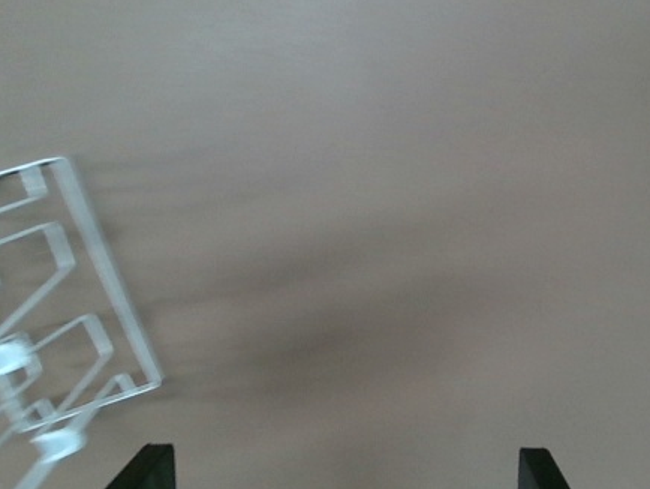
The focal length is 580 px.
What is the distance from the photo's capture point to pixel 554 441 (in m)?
0.60

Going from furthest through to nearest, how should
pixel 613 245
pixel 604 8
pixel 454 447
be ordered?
1. pixel 454 447
2. pixel 613 245
3. pixel 604 8

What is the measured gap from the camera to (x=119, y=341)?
1.856 ft

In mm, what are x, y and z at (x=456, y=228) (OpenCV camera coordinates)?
(125, -15, 541)

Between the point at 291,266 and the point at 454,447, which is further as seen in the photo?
the point at 454,447

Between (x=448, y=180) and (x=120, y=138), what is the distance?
29.3cm

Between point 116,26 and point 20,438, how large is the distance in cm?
39.3

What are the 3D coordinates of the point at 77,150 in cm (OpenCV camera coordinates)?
(-21.3, -8.1, 52.4)

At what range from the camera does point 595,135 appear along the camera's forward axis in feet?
1.71

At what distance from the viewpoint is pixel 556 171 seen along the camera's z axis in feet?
1.74

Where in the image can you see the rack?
(30, 323)

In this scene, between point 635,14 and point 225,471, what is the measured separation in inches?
23.24

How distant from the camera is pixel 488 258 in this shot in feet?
1.80

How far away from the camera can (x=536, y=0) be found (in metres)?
0.49

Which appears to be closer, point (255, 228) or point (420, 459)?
point (255, 228)

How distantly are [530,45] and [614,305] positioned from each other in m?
0.27

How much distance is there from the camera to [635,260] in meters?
0.55

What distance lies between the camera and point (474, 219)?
0.54 metres
